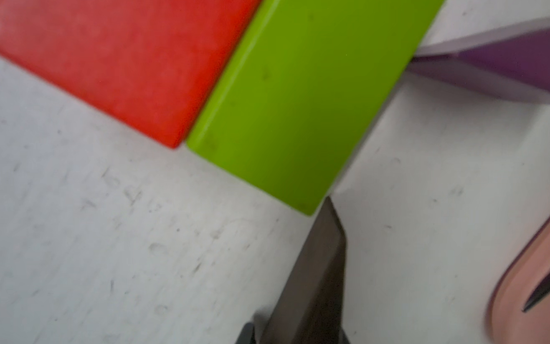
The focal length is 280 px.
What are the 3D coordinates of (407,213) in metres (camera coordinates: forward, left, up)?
(0.104, -0.051, -0.015)

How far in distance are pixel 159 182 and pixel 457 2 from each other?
104 millimetres

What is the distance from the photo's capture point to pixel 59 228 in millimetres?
77

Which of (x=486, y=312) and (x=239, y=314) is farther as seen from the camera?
(x=486, y=312)

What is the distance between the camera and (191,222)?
0.279ft

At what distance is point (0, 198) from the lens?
72mm

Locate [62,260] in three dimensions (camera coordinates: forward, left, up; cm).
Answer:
(7.9, 5.7, -2.2)

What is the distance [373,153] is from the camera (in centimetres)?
9.3

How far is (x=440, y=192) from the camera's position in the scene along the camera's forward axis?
10.5 cm

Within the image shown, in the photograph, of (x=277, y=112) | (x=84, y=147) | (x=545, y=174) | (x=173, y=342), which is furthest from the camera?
(x=545, y=174)

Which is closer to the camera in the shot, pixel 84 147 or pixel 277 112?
pixel 277 112

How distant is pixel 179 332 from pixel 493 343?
161mm

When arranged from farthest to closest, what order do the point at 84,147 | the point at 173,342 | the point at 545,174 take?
the point at 545,174, the point at 173,342, the point at 84,147

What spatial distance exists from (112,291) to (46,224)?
25mm

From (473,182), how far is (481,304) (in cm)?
6.5

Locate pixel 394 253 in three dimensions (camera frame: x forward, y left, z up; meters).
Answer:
(0.108, -0.048, -0.030)

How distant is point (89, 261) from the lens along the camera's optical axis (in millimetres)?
81

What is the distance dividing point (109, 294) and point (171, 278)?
0.017 metres

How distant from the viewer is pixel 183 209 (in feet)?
0.273

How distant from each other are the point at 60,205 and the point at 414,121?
4.22 inches

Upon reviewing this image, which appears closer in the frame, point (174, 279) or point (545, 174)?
point (174, 279)

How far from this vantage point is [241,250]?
0.092m

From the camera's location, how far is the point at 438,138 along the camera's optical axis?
98mm
